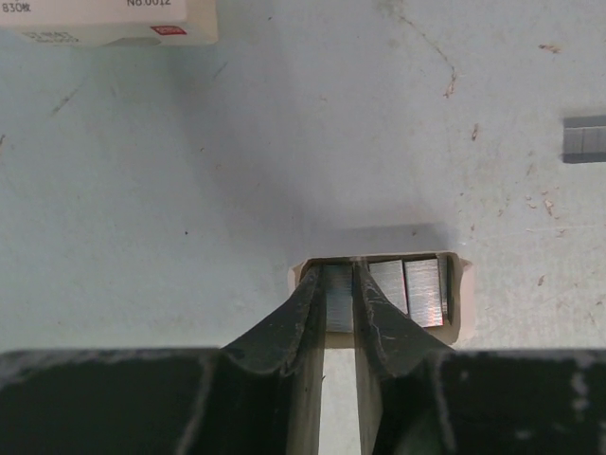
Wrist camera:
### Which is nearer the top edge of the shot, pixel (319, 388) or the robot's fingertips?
The robot's fingertips.

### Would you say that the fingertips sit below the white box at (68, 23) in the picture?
Yes.

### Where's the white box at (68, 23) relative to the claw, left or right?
Left.

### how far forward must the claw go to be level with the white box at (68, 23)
36 mm.

